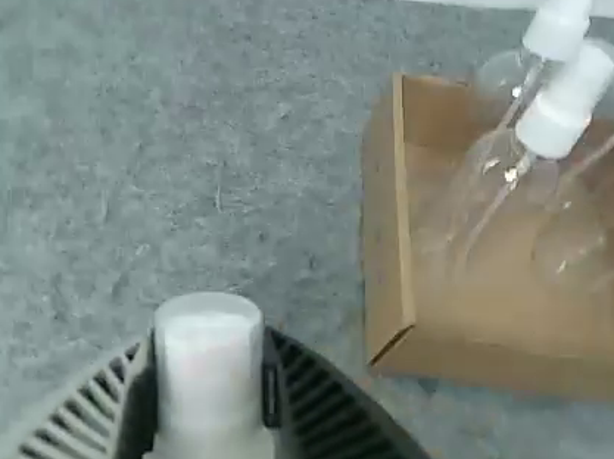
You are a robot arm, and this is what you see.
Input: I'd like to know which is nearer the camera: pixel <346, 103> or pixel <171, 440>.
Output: pixel <171, 440>
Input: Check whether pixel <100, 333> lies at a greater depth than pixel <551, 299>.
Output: no
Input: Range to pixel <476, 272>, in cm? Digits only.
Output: 38.8
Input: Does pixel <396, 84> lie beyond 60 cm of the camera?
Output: no
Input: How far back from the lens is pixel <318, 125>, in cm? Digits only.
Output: 43.3
